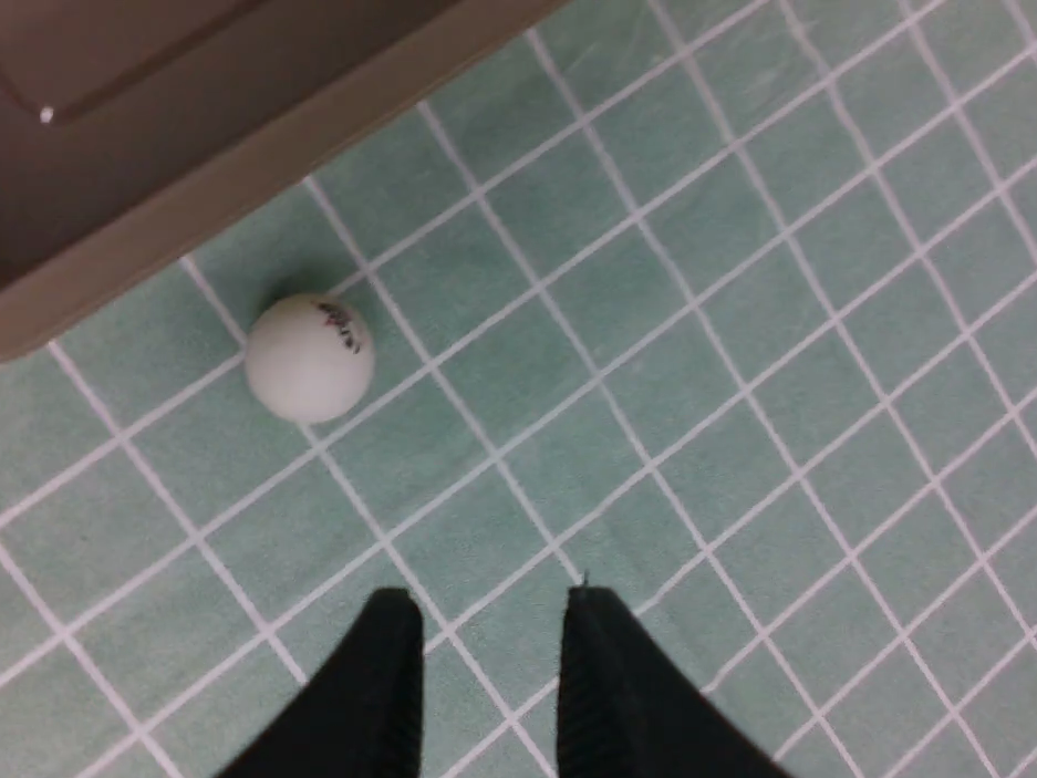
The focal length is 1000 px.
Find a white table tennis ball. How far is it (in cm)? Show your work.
Pixel: (309, 363)
Edge pixels: (247, 352), (372, 365)
Apparent size = √((372 − 247)² + (365 − 352)²) = 126 px
Real size ≈ 3.8 cm
Distance = focal length × real size / apparent size = 1000 × 3.8 / 126 = 30.2 cm
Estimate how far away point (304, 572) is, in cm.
31.7
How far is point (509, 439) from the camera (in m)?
0.335
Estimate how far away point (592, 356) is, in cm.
34.3
